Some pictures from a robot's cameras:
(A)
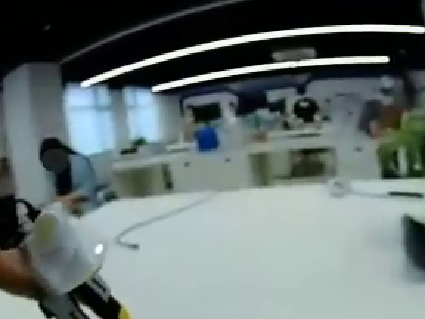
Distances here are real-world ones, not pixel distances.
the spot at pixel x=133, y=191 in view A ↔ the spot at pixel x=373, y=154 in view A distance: 8.4 feet.
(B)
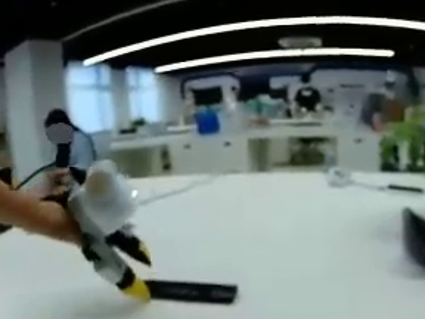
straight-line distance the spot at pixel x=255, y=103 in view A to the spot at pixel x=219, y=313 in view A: 13.5 feet.
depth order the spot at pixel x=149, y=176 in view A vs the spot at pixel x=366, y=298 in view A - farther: The spot at pixel x=149, y=176 in view A.
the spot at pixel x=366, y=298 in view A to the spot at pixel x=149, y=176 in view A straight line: 11.2 feet.
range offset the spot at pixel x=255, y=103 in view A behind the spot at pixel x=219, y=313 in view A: 13.0 feet.
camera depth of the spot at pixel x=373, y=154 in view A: 7.8 feet.
